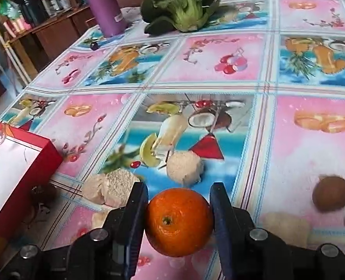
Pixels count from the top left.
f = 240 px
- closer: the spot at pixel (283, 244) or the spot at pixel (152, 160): spot at pixel (283, 244)
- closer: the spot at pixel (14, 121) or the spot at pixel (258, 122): spot at pixel (258, 122)
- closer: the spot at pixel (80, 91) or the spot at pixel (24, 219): spot at pixel (24, 219)
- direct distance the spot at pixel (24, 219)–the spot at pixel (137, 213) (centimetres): 17.3
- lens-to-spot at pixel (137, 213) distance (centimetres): 9.5
